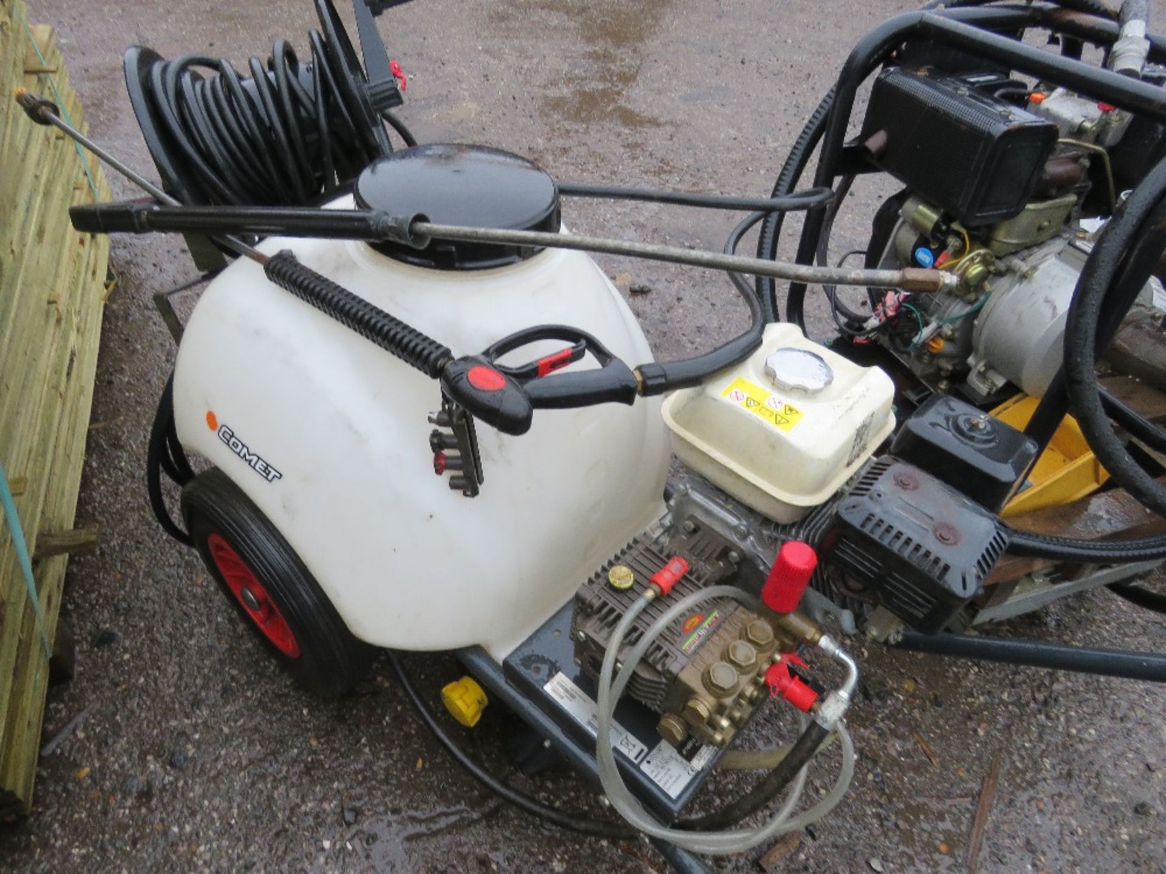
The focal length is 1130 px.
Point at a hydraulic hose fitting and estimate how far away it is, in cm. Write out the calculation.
Location: (842, 691)
Endpoints: (832, 728), (837, 642)
Apparent size = sqrt((837 - 832)^2 + (728 - 642)^2) = 86 px
True size ≈ 8.2 cm
Depth = focal length * true size / apparent size = 1130 * 8.2 / 86 = 107.7 cm
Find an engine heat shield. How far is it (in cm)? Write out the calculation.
Location: (913, 543)
Endpoints: (848, 494), (978, 592)
Apparent size = sqrt((978 - 848)^2 + (592 - 494)^2) = 163 px
True size ≈ 16.4 cm
Depth = focal length * true size / apparent size = 1130 * 16.4 / 163 = 113.7 cm
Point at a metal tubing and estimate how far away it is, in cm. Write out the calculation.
Location: (427, 231)
Endpoints: (70, 210), (959, 280)
Apparent size = sqrt((959 - 70)^2 + (280 - 210)^2) = 892 px
True size ≈ 89.6 cm
Depth = focal length * true size / apparent size = 1130 * 89.6 / 892 = 113.5 cm
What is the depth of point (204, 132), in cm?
137.7
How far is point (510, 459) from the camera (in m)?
1.278
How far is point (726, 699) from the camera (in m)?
1.112
